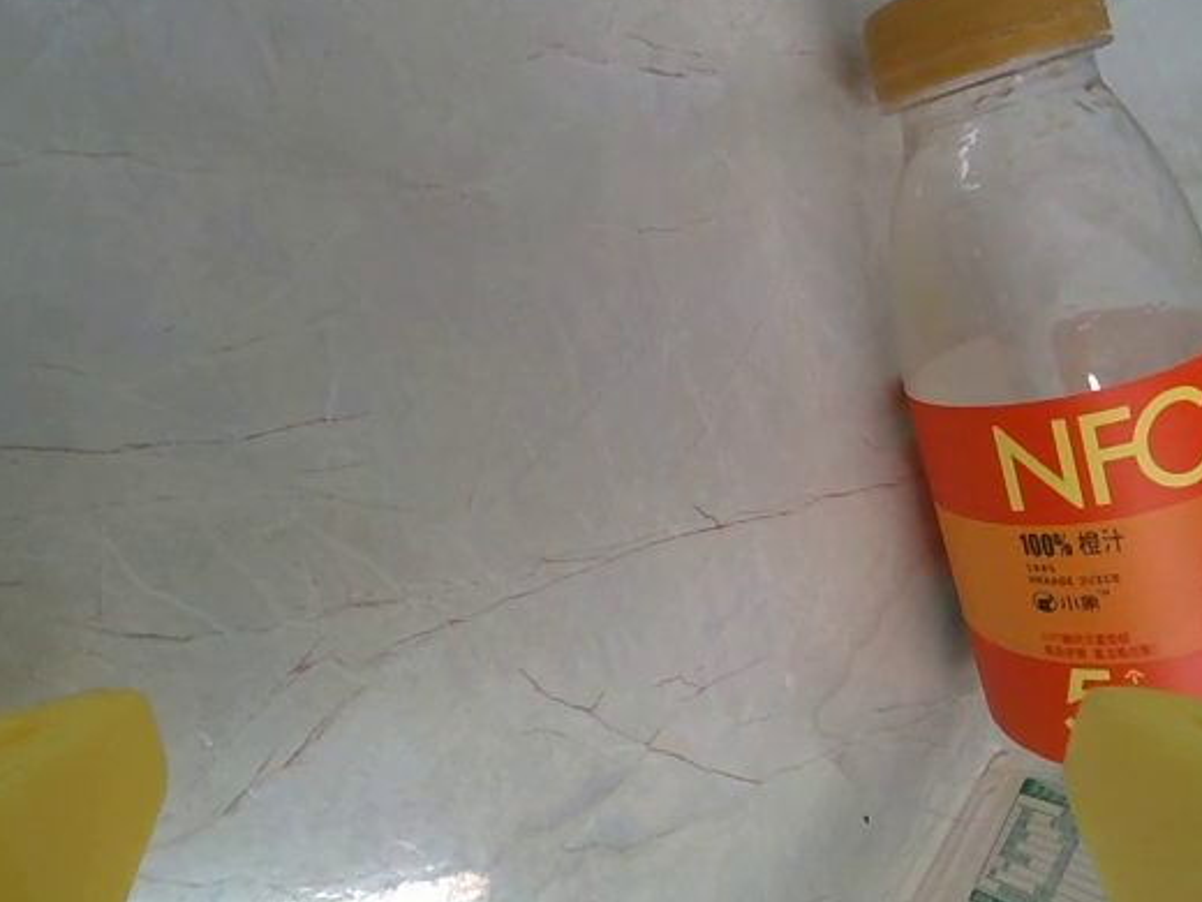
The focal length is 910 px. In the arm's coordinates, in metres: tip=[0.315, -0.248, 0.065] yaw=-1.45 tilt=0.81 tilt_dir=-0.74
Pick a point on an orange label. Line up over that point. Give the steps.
Orange label: pixel (1099, 512)
Going straight down, the gripper lands at: (412, 652)
Error right in the image ≈ 0.107 m
Error up in the image ≈ 0.016 m
Image right, in the arm's axes = (cos(yaw), sin(yaw)) = (cos(-1.45), sin(-1.45)) = (0.121, -0.993)
Image up, in the arm's axes = (-sin(yaw), cos(yaw)) = (0.993, 0.121)
Move = error right × image right + error up × image up = 0.107 × (0.121, -0.993) + 0.016 × (0.993, 0.121) = (0.029, -0.104) m
New position = tip + move = (0.315, -0.248) + (0.029, -0.104) = (0.344, -0.352) m
Length of the move = √(0.029² + (-0.104)²) = 0.108 m
Lined up before the move (within 0.02 m)? 0.108 ≥ 0.02, so no
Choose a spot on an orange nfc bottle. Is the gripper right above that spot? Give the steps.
Orange nfc bottle: pixel (1064, 331)
Going straight down, the gripper lands at: (412, 652)
Error right in the image ≈ 0.105 m
Error up in the image ≈ 0.049 m
Image right, in the arm's axes = (cos(yaw), sin(yaw)) = (cos(-1.45), sin(-1.45)) = (0.121, -0.993)
Image up, in the arm's axes = (-sin(yaw), cos(yaw)) = (0.993, 0.121)
Move = error right × image right + error up × image up = 0.105 × (0.121, -0.993) + 0.049 × (0.993, 0.121) = (0.061, -0.098) m
New position = tip + move = (0.315, -0.248) + (0.061, -0.098) = (0.376, -0.346) m
Length of the move = √(0.061² + (-0.098)²) = 0.115 m
Lined up (within 0.02 m)? 0.115 ≥ 0.02, so no
